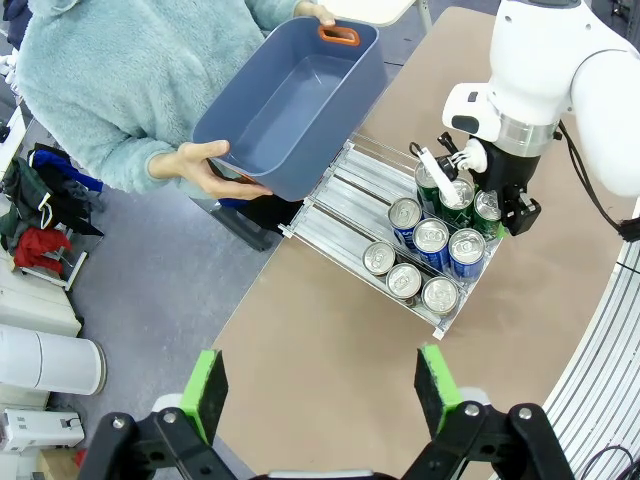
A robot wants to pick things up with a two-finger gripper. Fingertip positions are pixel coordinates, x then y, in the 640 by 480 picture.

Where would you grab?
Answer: [[380, 288], [407, 258]]

